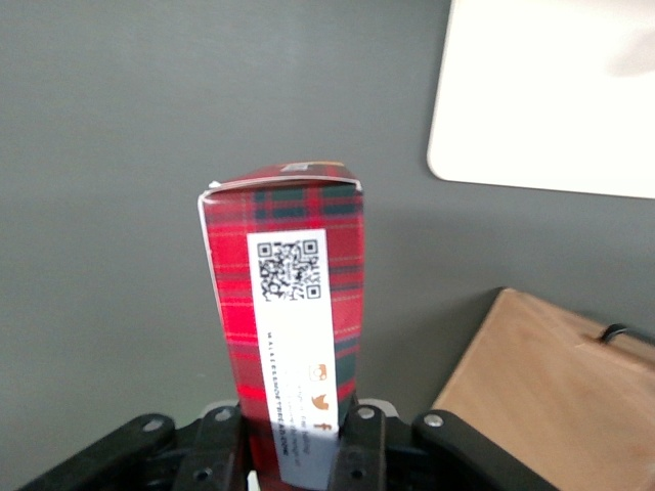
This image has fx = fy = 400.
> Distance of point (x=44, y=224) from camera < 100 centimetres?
Yes
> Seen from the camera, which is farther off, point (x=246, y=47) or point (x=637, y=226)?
Point (x=637, y=226)
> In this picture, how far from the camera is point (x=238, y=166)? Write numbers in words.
Fifty-four centimetres
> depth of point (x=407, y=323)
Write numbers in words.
Sixty-three centimetres
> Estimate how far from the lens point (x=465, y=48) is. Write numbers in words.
Fifty centimetres
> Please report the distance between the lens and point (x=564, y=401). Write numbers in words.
Forty-one centimetres
